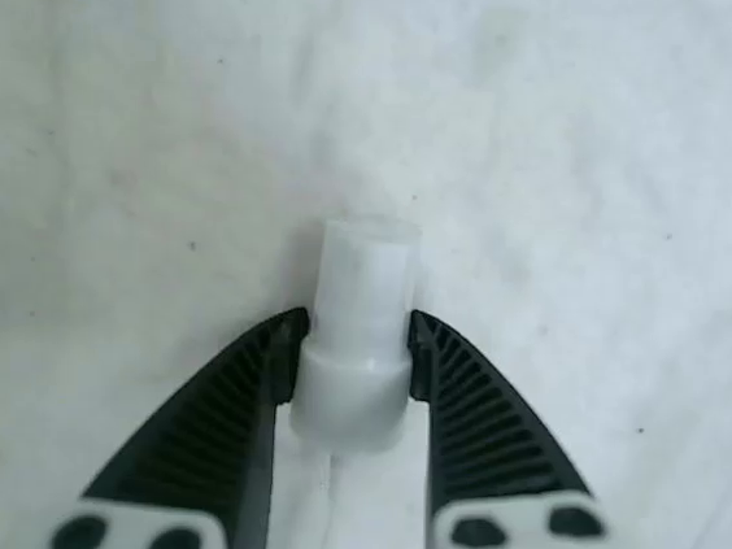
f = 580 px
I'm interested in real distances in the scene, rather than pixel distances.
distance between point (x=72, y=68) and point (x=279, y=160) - 5 centimeters
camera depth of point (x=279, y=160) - 14 centimeters
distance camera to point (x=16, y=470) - 16 centimeters
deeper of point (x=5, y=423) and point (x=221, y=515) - point (x=5, y=423)
